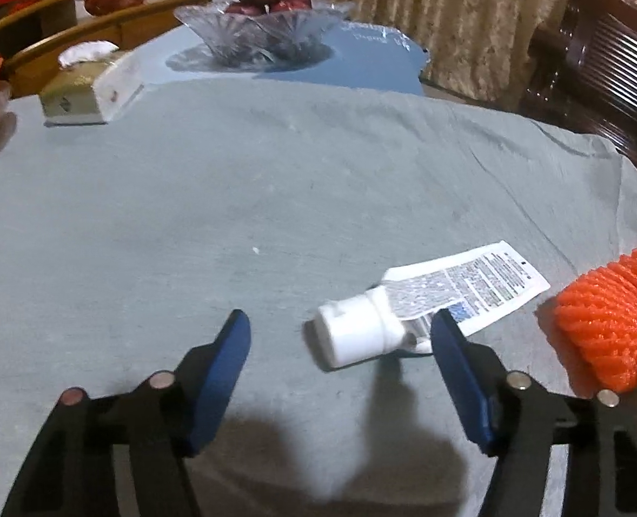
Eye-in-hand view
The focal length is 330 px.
Measure how much further back the tissue box at (85, 93) is relative to the surface at (300, 282). (Unit: centimeters)
Close to 8.6 centimetres.
Tell me the distance between the camera and the tabletop at (231, 204). (Unit: centimeters)
The camera is 20.6 centimetres from the tabletop at (231, 204).
Quick one: depth of the surface at (276, 445) (centimeters)?
I'd estimate 11.8 centimetres.
So how far away from us is the surface at (227, 386) in this picture (centimeters)?
The depth is 9.1 centimetres.
